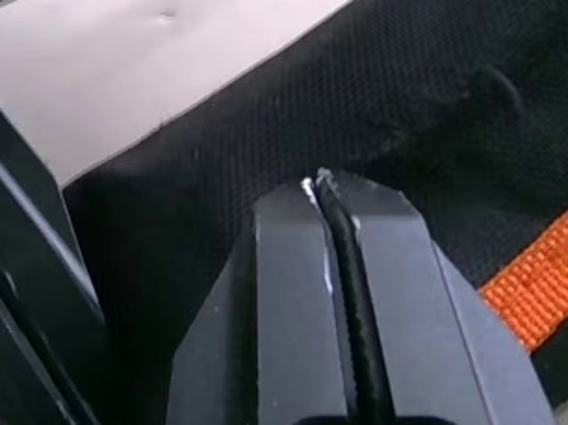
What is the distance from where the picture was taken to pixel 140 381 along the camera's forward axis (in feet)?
0.339

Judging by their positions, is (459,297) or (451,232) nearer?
(459,297)

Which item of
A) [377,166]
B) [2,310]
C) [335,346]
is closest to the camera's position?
[335,346]

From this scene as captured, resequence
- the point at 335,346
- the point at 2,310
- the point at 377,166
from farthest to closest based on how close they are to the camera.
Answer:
the point at 377,166
the point at 2,310
the point at 335,346

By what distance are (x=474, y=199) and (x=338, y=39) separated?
39 mm

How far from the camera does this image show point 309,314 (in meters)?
0.067

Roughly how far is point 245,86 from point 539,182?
5.3 cm

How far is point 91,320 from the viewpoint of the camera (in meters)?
0.093

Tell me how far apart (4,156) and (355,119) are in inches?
2.16

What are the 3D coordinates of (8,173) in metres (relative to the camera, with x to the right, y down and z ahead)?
(-0.038, -0.005, 0.099)

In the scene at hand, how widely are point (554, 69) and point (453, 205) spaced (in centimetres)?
2.9

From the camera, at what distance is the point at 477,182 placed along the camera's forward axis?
0.113 m

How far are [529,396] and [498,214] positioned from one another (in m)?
0.050

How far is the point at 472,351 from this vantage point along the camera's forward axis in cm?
6.6

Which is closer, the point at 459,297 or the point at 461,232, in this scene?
the point at 459,297

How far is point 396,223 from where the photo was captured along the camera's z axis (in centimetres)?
7.9

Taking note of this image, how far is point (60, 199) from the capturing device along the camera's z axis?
100mm

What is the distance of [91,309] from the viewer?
94mm

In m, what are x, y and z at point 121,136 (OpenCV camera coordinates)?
(-0.029, -0.014, 0.130)

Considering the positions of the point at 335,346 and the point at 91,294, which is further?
the point at 91,294

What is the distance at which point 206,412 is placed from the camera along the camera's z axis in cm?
6.2

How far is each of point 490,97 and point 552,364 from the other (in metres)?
0.042

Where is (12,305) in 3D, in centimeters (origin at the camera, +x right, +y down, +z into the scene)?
(-3.4, 1.2, 9.0)
